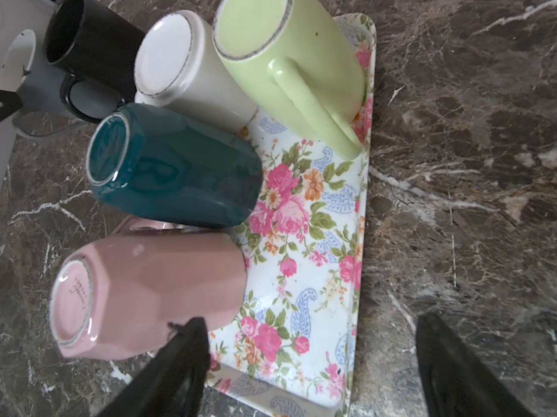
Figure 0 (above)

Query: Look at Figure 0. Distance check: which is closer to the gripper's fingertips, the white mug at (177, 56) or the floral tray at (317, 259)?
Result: The floral tray
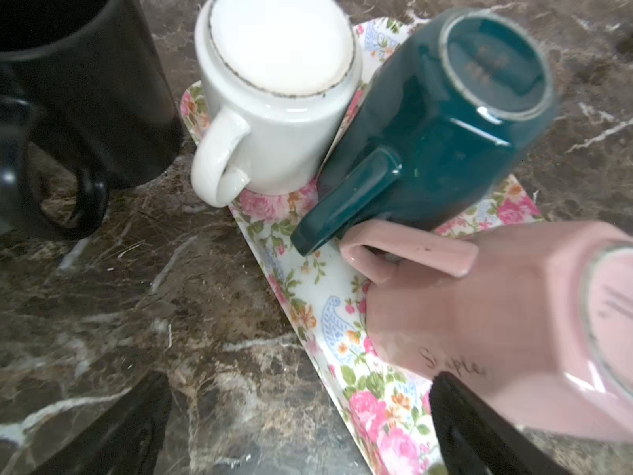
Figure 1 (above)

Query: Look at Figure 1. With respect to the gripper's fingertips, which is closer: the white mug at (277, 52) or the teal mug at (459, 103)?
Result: The teal mug
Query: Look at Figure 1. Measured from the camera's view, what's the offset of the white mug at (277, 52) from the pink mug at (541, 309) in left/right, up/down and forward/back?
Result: Left: 0.086 m, then up: 0.100 m, then forward: 0.037 m
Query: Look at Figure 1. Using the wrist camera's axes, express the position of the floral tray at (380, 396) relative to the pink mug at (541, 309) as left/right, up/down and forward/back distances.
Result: Left: 0.024 m, then down: 0.075 m, then forward: 0.089 m
